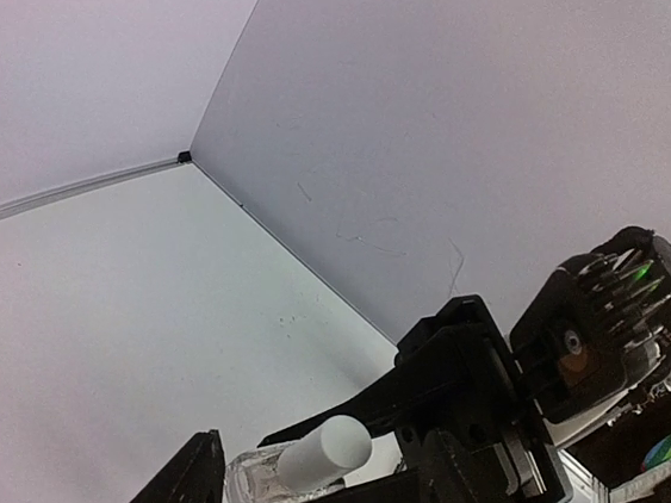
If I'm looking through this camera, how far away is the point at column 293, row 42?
Roughly 707 millimetres.
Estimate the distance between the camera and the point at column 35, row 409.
Roughly 354 millimetres.
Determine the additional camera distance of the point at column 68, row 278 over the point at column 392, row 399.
Something like 362 millimetres.
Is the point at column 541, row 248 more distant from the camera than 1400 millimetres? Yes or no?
No
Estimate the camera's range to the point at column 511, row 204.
Maybe 626 millimetres.
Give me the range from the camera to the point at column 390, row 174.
About 708 millimetres.
